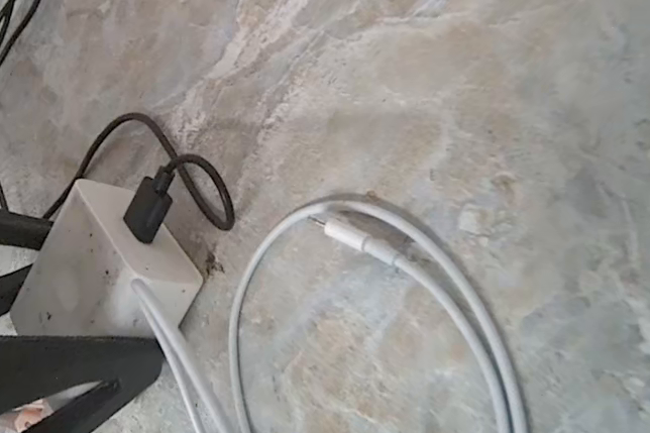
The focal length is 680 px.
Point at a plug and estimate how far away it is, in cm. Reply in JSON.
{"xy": [148, 207], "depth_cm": 23.0}
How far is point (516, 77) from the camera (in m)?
0.174
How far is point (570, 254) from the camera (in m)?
0.159
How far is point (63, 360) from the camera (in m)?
0.193
